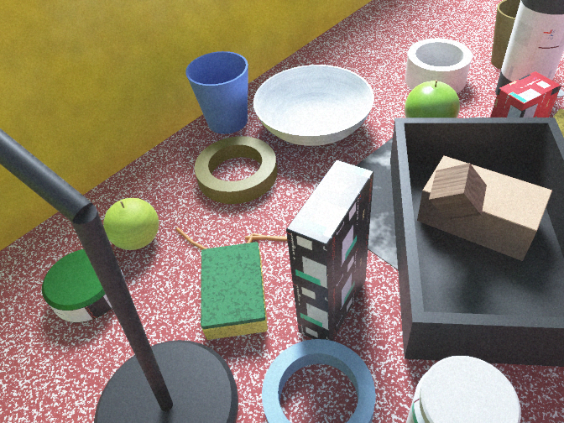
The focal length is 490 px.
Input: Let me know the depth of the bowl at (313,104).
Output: 789 mm.
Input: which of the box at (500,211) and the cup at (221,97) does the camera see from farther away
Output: The cup.
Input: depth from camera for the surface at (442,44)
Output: 807 mm.
